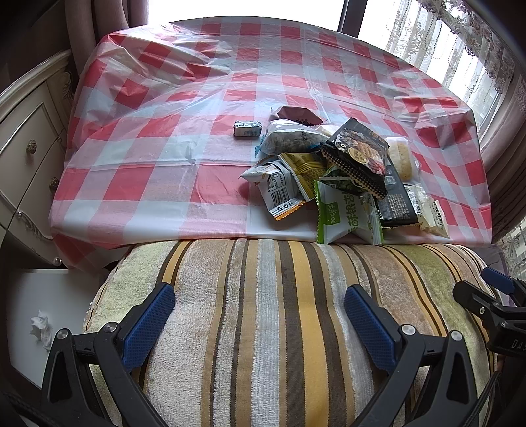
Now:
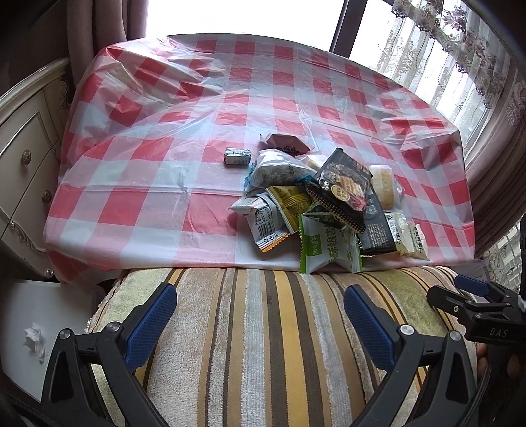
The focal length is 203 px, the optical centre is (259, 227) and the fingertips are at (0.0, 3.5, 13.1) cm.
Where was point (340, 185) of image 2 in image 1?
[357, 148]
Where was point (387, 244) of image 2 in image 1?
[408, 215]
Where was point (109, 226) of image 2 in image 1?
[114, 202]
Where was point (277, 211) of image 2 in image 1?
[291, 178]
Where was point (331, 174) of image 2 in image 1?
[347, 138]
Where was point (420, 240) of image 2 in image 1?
[440, 216]
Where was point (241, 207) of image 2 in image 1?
[252, 174]
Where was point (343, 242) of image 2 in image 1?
[362, 210]
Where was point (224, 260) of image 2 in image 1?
[234, 230]
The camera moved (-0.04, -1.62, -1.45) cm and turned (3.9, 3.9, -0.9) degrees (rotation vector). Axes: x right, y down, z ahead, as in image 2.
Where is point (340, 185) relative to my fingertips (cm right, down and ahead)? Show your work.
Match in image 1: (357, 148)
Lens distortion: too large to triangulate
Depth by eye ≈ 17.2 cm
Right of the camera ≈ 7.4 cm
Down from the camera ≈ -3.9 cm
Offset = (right, down, depth) - fingertips = (7.4, -3.9, 17.2) - (0.0, 3.5, 13.1) = (7.4, -7.4, 4.1) cm
Would closing now pinch that exact spot? no
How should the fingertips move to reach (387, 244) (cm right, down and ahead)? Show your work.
Match in image 1: (408, 215)
Lens distortion: too large to triangulate
Depth by eye ≈ 18.8 cm
Right of the camera ≈ 13.8 cm
Down from the camera ≈ 1.9 cm
Offset = (right, down, depth) - fingertips = (13.8, 1.9, 18.8) - (0.0, 3.5, 13.1) = (13.8, -1.6, 5.7) cm
Would closing now pinch that exact spot? no
